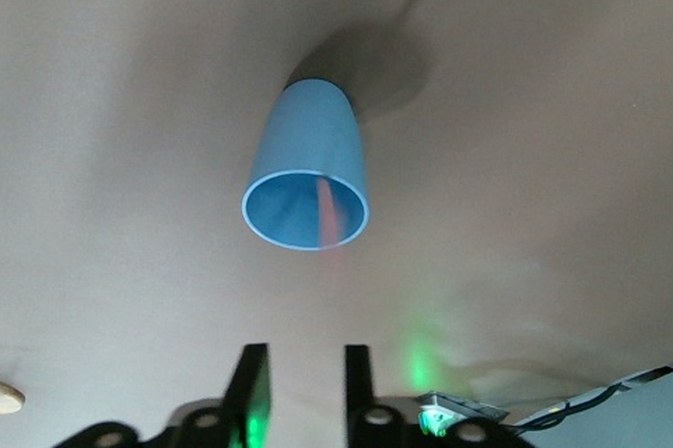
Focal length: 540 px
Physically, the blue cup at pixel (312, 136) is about 11 cm in length.
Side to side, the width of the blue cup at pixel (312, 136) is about 7 cm.
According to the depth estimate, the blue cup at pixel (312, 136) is 32 cm from the camera.
